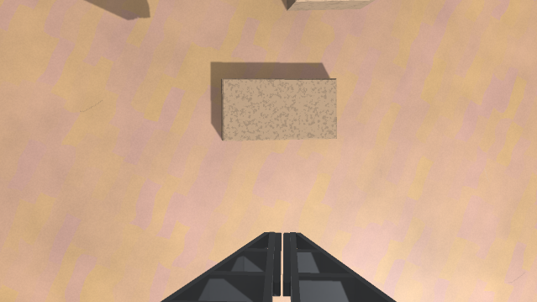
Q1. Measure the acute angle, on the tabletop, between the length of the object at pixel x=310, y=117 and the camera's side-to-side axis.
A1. About 0 deg.

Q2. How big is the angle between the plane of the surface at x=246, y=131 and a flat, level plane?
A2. About 0 deg.

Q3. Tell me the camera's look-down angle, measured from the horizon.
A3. About 80 deg.

